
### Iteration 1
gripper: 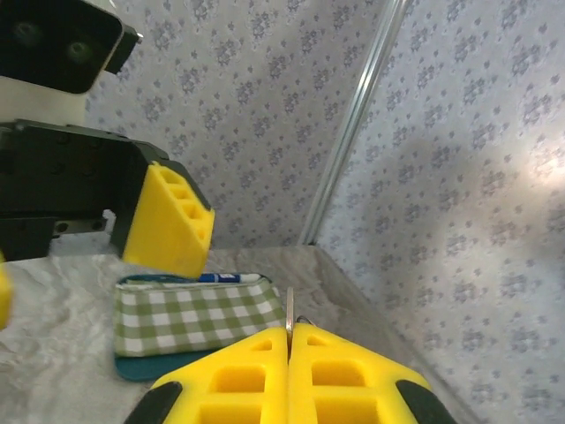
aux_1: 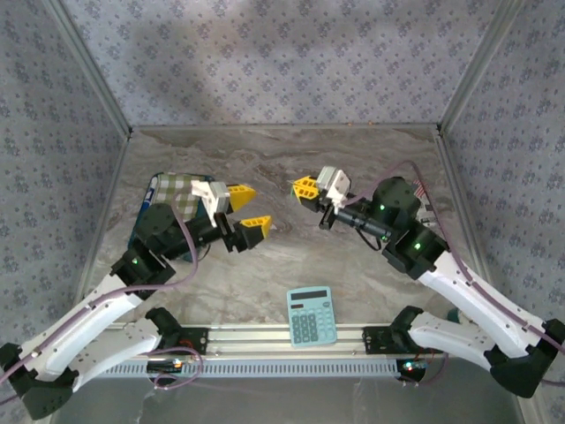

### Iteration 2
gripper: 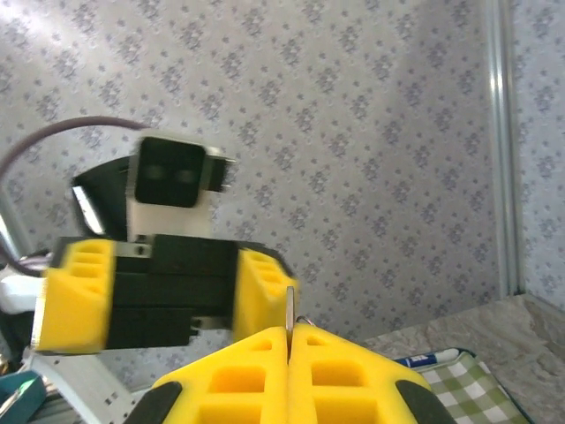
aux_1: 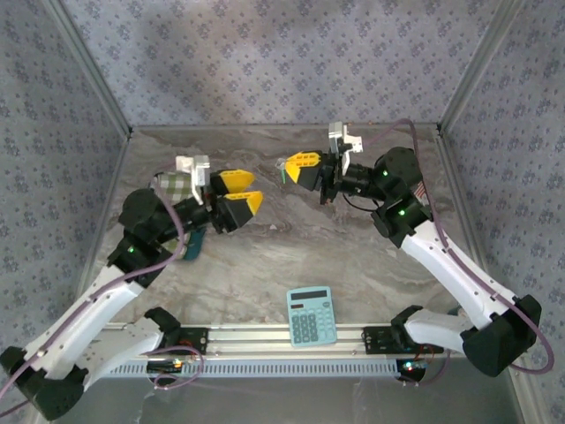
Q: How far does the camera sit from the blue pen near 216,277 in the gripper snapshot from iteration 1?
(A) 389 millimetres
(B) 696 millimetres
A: B
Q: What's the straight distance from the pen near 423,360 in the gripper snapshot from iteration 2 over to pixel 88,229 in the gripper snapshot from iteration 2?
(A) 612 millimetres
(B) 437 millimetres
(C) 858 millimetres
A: A
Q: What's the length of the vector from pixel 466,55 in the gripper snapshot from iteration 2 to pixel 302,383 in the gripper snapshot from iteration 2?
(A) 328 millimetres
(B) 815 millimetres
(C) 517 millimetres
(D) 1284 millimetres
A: B
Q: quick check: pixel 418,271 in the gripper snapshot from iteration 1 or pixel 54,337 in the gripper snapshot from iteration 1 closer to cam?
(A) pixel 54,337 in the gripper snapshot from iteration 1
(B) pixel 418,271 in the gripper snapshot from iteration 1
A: A
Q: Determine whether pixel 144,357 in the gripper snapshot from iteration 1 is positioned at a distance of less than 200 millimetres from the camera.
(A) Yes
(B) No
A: B
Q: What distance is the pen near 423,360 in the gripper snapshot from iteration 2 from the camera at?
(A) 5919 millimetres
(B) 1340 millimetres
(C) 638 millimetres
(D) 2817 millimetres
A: C
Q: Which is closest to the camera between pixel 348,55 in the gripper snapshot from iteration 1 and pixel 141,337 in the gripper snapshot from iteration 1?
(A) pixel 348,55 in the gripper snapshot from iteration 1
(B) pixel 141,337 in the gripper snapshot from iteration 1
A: B
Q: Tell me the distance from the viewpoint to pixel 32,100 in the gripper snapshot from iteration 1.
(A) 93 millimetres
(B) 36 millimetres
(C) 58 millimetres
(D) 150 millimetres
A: D
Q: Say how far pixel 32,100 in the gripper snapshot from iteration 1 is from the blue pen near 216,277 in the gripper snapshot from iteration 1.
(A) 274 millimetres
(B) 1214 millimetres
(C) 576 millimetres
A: C
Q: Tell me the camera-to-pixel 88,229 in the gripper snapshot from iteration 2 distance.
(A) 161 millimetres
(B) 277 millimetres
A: B
